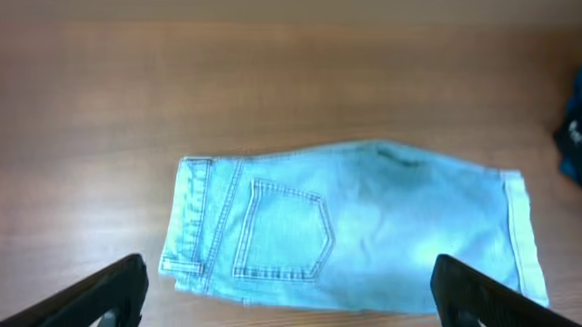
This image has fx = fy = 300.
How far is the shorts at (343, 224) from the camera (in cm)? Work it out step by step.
Real span: about 53.0 cm
Endpoints: (170, 216), (533, 234)
Apparent span = sqrt((533 - 170)^2 + (234 - 216)^2) = 363 px
Depth = focal length * real span / apparent span = 300 * 53.0 / 363 = 43.8 cm
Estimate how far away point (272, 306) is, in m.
0.389
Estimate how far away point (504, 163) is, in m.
0.511
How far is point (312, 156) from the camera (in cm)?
41.9
